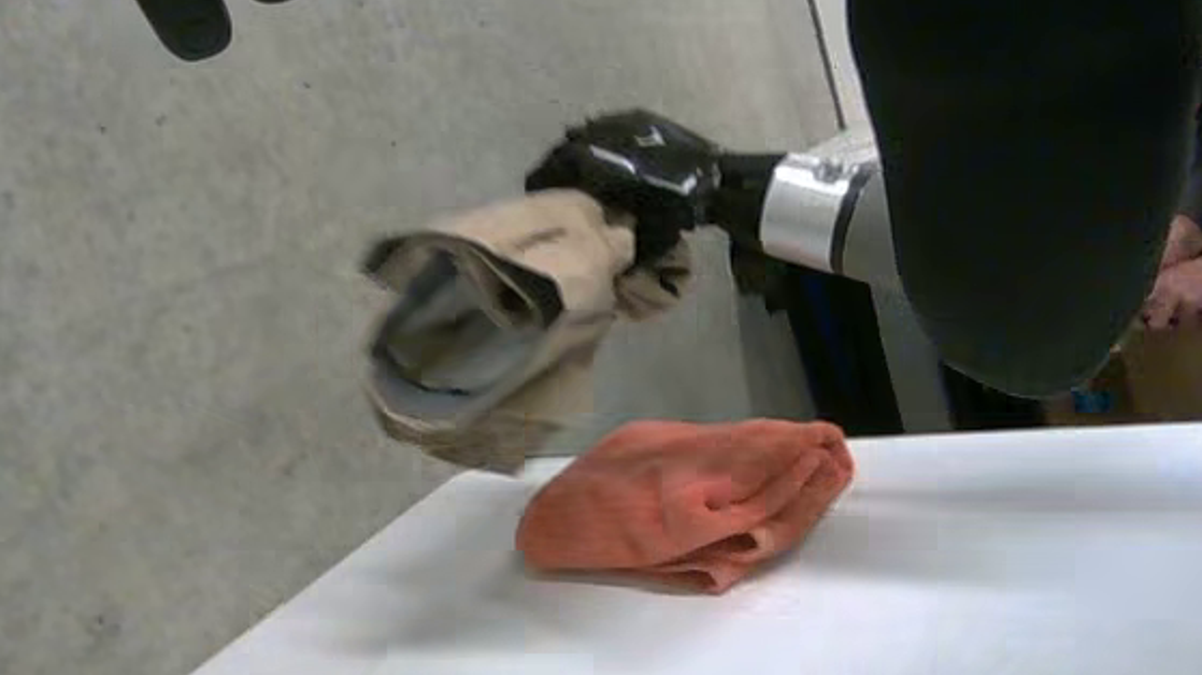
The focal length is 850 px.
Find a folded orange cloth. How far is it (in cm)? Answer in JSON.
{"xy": [687, 506], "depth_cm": 54.1}
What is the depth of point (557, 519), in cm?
64.0
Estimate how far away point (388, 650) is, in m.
0.619
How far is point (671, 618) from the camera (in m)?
0.550
